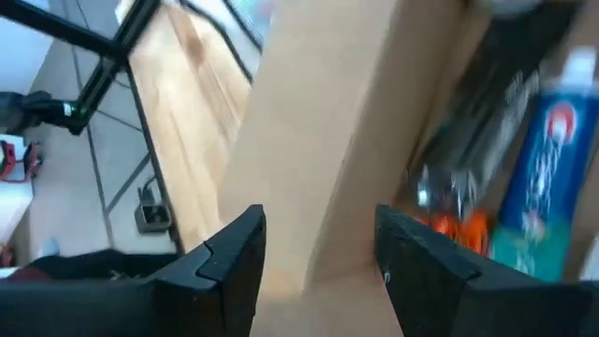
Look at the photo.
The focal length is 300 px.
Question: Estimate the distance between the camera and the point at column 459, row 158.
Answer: Approx. 24.6 cm.

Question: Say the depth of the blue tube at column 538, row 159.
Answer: Approx. 21.4 cm.

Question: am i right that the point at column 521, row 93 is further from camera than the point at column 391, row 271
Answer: Yep.

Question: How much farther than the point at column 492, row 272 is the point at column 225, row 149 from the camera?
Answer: Approx. 39.6 cm.

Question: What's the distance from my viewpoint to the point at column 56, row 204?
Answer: Approx. 300.9 cm.

